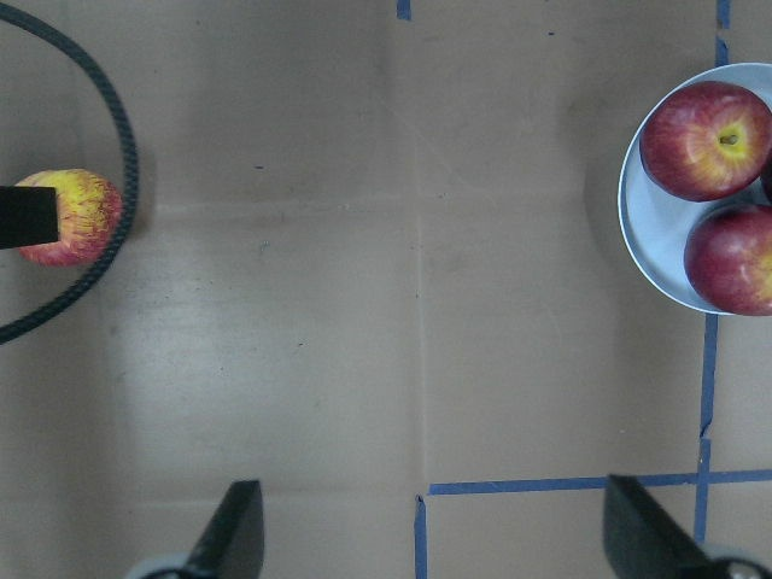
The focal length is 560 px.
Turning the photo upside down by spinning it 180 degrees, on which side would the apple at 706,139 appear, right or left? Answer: Left
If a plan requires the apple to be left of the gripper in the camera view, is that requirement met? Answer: No
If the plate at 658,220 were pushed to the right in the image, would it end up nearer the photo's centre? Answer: No
